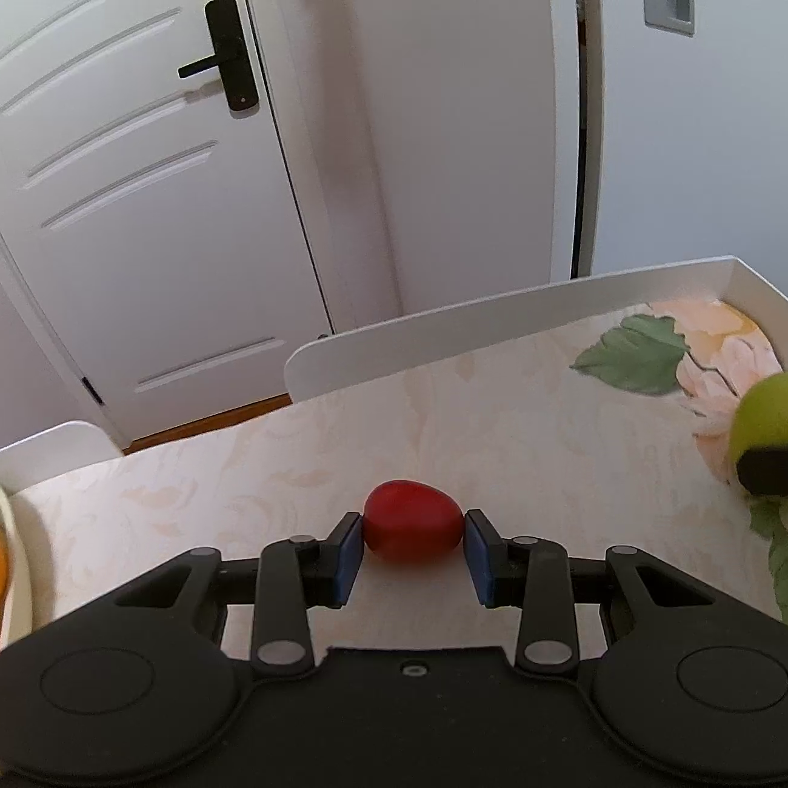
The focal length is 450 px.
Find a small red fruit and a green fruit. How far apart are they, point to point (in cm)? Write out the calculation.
Small red fruit: pixel (413, 524), depth ≈ 14.1 cm
Green fruit: pixel (786, 408), depth ≈ 12.7 cm
Offset across the image ≈ 14.5 cm
Depth offset = 14.1 - 12.7 = 1.4 cm
Distance = √(offset across the image² + depth offset²) = √(14.5² + 1.4²) = 14.6 cm
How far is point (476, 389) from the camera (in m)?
0.21
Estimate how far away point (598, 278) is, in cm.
20.6
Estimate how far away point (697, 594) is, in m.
0.07
